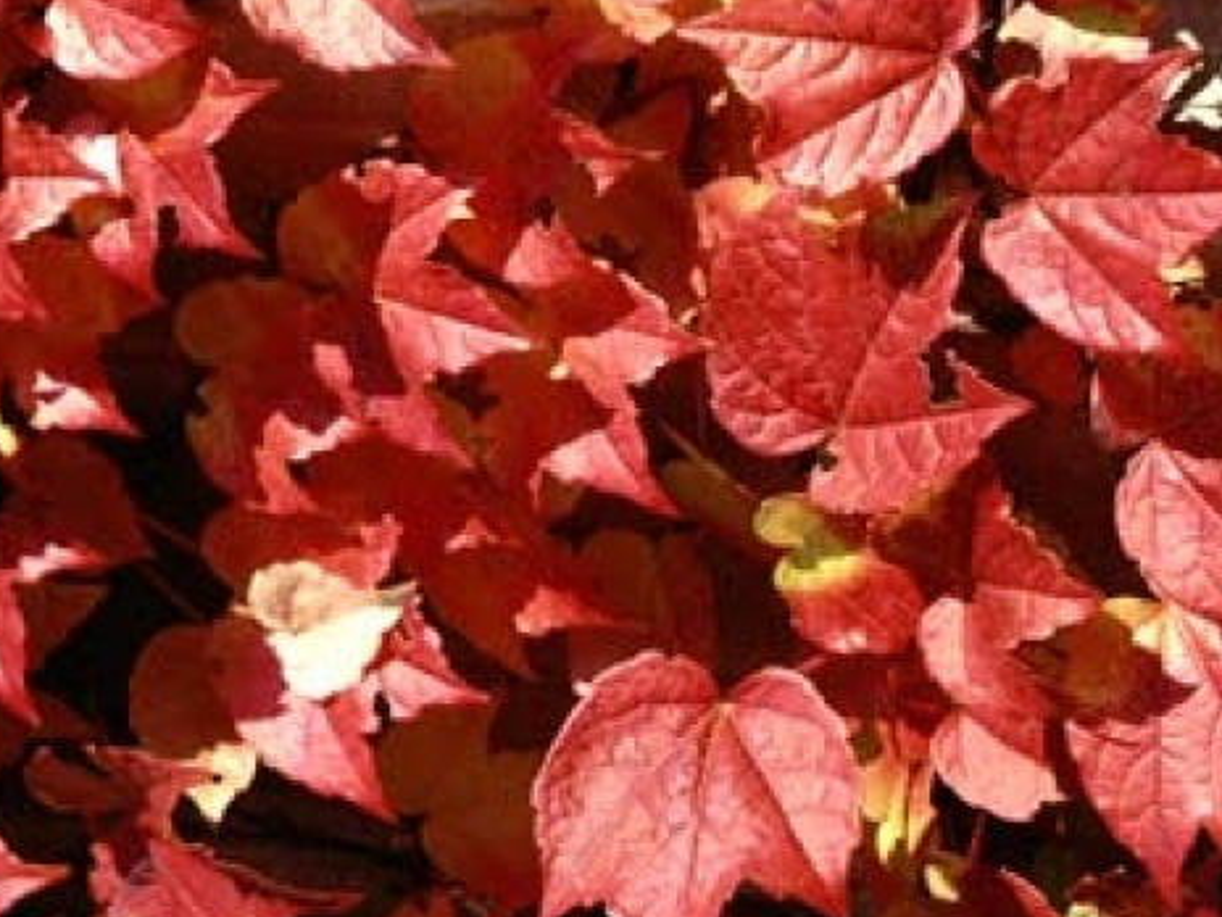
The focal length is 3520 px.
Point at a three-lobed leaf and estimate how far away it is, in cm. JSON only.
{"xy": [693, 802], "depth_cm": 102.6}
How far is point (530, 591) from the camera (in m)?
1.106
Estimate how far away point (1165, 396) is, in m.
1.027
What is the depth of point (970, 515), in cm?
104.1
